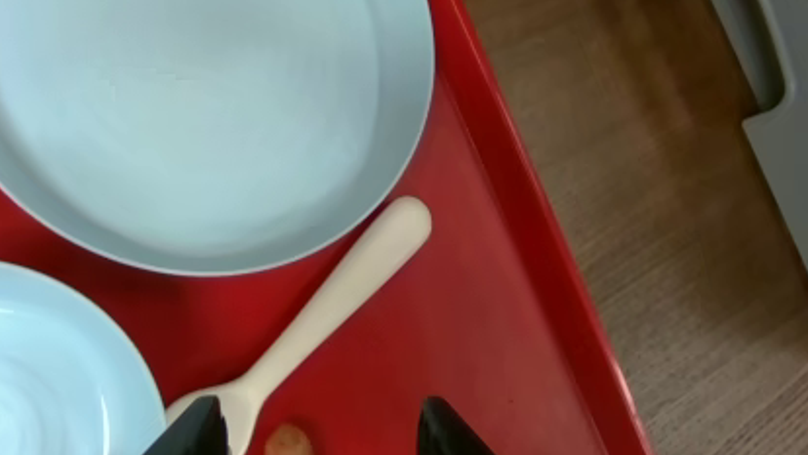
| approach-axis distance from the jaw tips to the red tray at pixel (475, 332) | 155 mm. |
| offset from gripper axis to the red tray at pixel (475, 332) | 66 mm right / 101 mm down. |
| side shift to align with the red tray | 66 mm right. |
